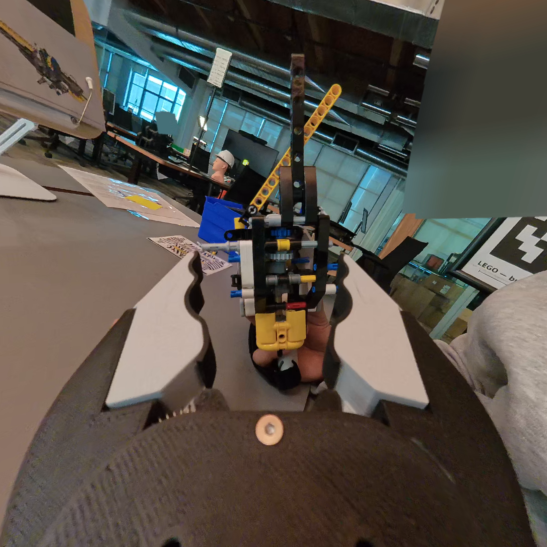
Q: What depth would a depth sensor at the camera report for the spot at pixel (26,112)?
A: approximately 31.3 cm
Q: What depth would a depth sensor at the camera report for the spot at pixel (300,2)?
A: approximately 227.3 cm
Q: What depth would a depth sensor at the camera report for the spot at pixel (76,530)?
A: approximately 3.8 cm
